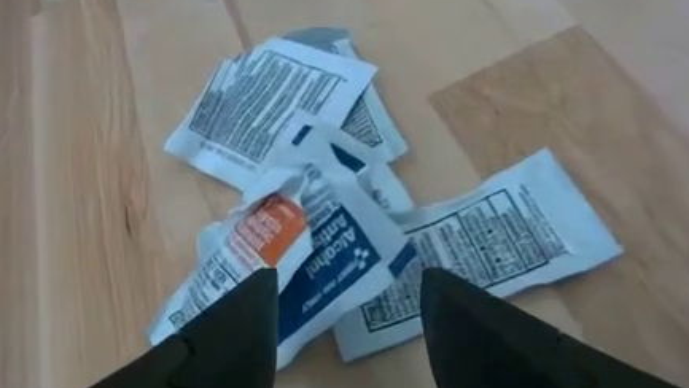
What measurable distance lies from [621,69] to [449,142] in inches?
1.85

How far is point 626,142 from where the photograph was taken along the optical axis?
0.128 meters

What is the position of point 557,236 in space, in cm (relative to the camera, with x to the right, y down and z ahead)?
(4.8, 1.0, 11.9)

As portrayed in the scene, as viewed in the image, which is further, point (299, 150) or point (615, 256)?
point (299, 150)

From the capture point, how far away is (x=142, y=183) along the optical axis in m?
0.162

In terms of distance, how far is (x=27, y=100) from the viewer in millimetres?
201

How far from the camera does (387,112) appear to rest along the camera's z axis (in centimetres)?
15.1

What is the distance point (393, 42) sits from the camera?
16.4 centimetres

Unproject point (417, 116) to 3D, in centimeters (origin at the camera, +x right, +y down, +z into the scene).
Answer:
(2.0, -2.2, 14.7)

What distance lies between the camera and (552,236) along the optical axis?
0.119 metres

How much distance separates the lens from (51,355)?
138 mm

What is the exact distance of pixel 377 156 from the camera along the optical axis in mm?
140

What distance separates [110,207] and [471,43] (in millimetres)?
122

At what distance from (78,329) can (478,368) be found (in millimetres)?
114

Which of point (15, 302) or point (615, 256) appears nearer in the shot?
point (615, 256)

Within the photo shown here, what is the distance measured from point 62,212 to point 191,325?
11.5 centimetres

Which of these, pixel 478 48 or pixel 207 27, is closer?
pixel 478 48

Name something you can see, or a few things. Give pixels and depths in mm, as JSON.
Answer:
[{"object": "small flat white paper packets", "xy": [350, 225], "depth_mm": 121}]
